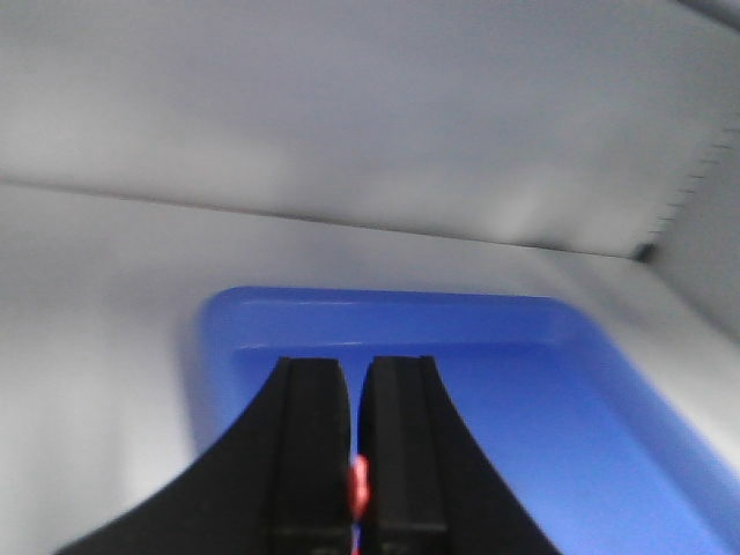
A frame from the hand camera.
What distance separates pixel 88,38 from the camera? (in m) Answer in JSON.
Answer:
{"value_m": 0.370}
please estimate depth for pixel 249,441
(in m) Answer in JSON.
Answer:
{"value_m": 0.083}
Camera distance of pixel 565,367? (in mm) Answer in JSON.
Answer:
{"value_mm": 452}
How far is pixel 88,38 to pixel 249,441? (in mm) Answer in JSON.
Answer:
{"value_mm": 365}
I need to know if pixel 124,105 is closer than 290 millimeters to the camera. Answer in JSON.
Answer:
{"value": false}
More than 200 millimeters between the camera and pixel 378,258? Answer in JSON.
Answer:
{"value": true}
